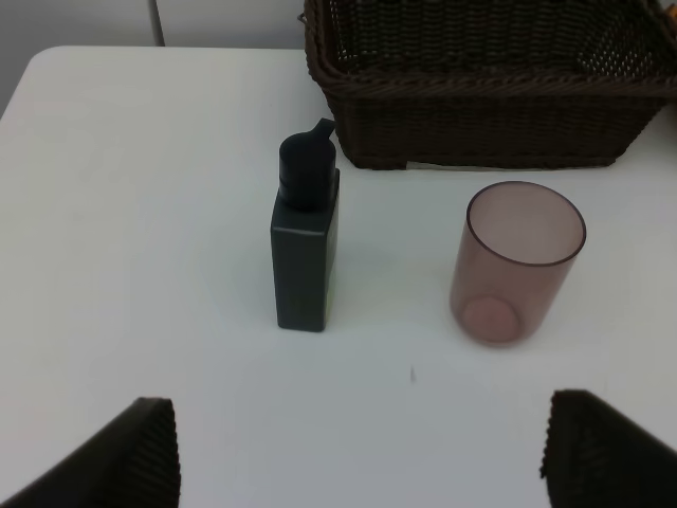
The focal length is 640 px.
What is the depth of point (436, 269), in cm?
48.1
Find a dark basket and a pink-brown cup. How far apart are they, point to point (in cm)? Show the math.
Dark basket: at (499, 84), depth ≈ 46.5 cm
Pink-brown cup: at (523, 240), depth ≈ 41.5 cm
Offset in the image plane ≈ 11.3 cm
Depth offset = 46.5 − 41.5 = 5.0 cm
Straight-line distance = √(offset in the image plane² + depth offset²) = √(11.3² + 5.0²) = 12.4 cm
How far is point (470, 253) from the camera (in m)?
0.387
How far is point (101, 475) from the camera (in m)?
0.088
